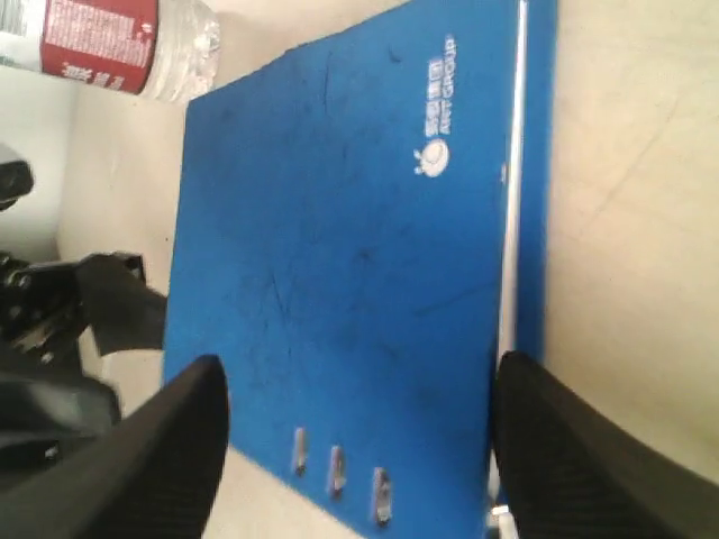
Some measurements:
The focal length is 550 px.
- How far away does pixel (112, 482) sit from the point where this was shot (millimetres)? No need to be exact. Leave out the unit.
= 71
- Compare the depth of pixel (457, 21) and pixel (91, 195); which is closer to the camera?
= pixel (457, 21)
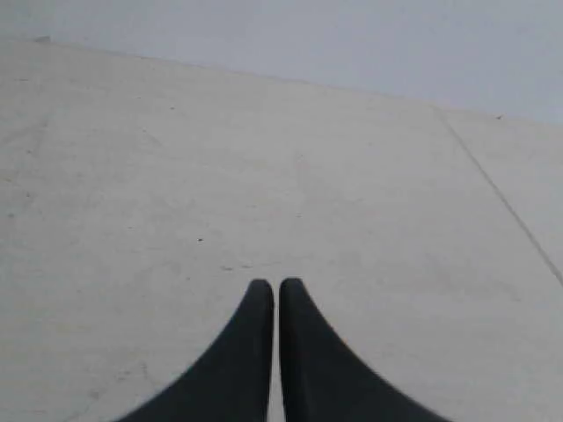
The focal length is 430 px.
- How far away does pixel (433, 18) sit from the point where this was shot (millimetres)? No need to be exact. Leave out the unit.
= 626
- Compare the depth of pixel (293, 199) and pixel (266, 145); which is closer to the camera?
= pixel (293, 199)
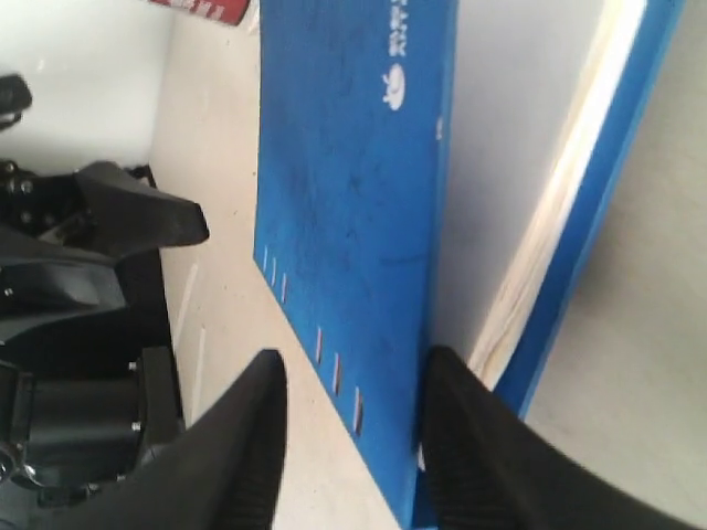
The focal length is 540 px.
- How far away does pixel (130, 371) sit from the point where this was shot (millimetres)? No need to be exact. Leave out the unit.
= 514
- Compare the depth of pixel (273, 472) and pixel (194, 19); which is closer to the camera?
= pixel (273, 472)
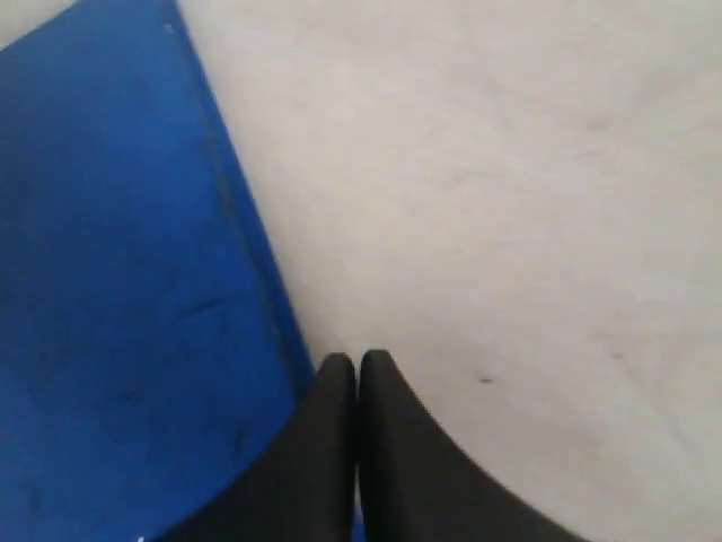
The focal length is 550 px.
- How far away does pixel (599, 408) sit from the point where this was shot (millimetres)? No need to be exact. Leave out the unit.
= 114
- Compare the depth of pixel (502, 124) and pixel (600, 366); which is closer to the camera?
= pixel (600, 366)
